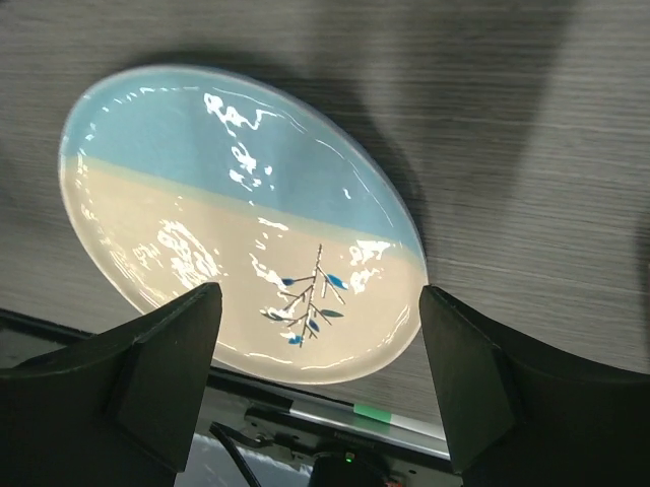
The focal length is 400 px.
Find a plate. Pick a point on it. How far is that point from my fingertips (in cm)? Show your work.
Where the fingertips would meet: at (319, 291), depth ~ 14.9 cm
Plate: at (199, 175), depth ~ 19.4 cm
Forward = object depth - fingertip depth = 19.4 - 14.9 = 4.5 cm
Right of the fingertips ~ -5.9 cm
Down from the fingertips ~ -5.1 cm
Total distance = sqrt(forward**2 + right**2 + down**2) = sqrt(4.5**2 + (-5.9)**2 + (-5.1)**2) = 9.0 cm
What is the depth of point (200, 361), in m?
0.12
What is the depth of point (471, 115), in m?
0.15
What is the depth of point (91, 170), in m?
0.21
